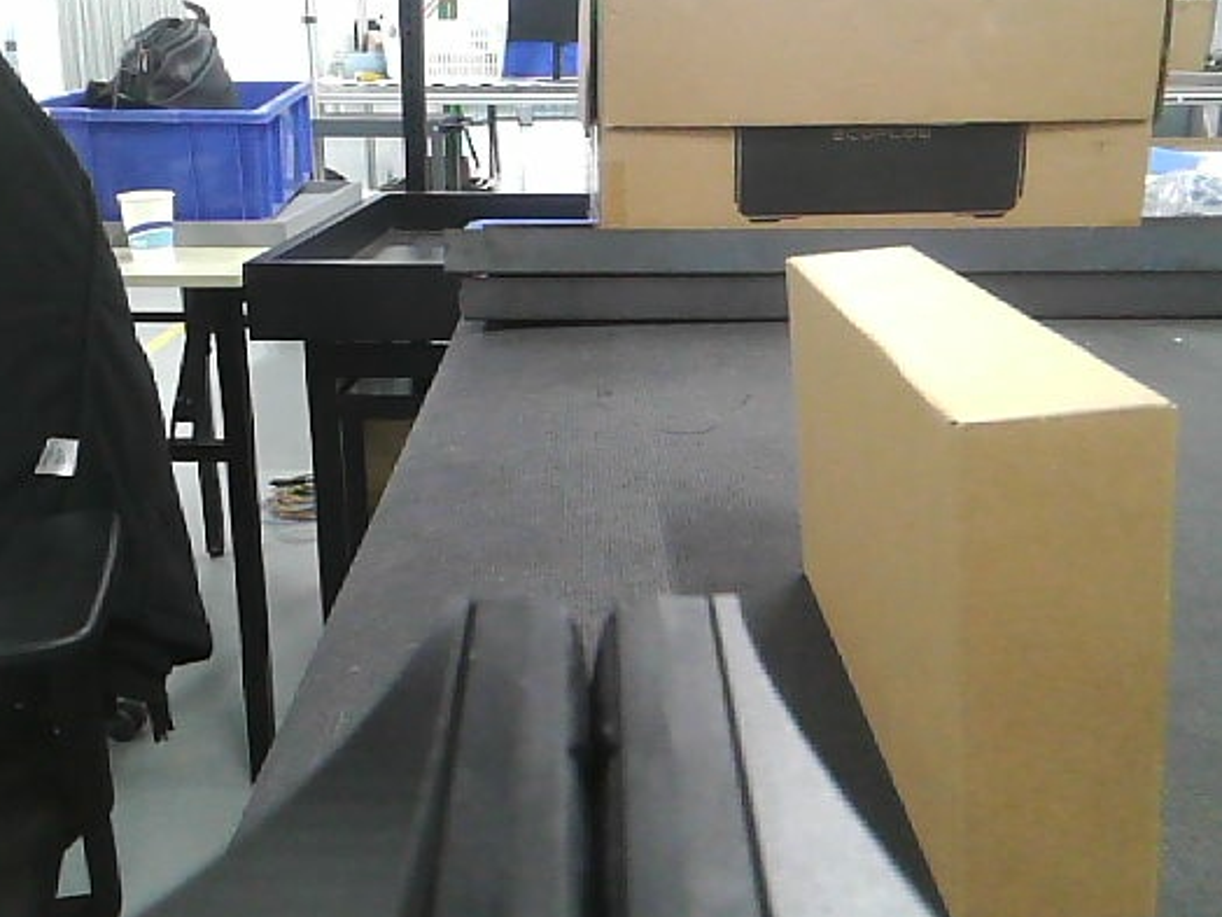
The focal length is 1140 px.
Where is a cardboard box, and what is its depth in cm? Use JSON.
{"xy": [947, 92], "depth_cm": 98.4}
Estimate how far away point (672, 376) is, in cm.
85.3
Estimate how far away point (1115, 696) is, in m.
0.30
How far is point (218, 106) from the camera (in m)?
1.88
